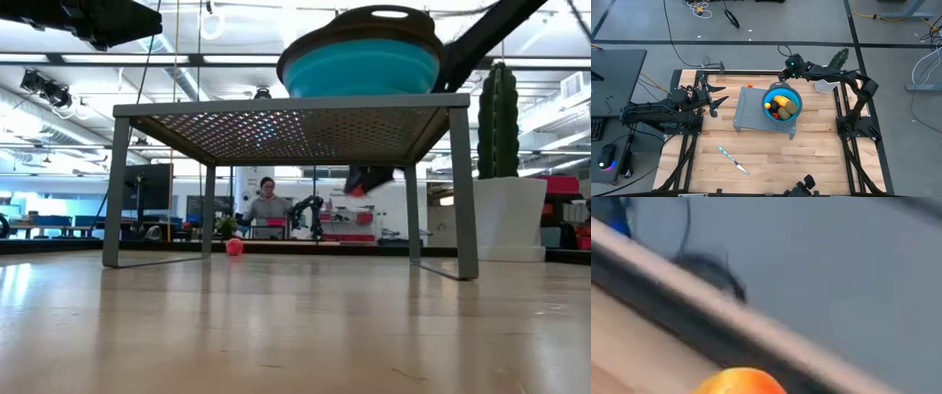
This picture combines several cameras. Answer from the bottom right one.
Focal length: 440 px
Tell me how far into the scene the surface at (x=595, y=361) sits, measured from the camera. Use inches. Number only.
9.4

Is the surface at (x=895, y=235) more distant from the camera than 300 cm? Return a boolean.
false

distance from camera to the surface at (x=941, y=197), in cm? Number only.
152.2

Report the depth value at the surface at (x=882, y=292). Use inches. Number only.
52.3

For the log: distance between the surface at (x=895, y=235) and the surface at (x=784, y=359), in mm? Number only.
1285

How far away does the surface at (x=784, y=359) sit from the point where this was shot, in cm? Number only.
22.8

